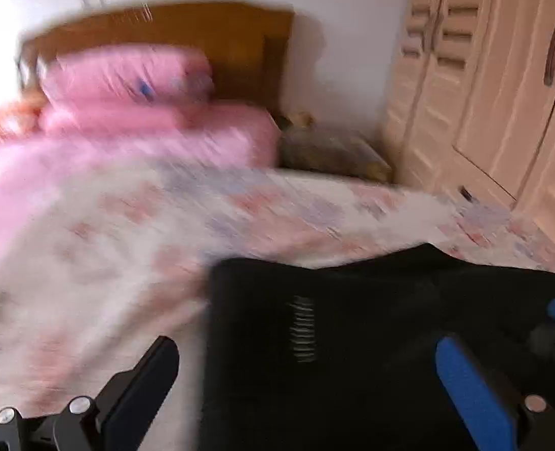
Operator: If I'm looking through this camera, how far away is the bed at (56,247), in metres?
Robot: The depth is 0.349 metres.
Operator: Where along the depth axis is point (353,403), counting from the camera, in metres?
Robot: Roughly 0.166 metres from the viewpoint.
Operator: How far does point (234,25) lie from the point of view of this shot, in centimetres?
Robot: It's about 135.7 centimetres away.
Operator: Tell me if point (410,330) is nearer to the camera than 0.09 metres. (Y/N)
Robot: N.
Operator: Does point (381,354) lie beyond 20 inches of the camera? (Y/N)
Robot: N.
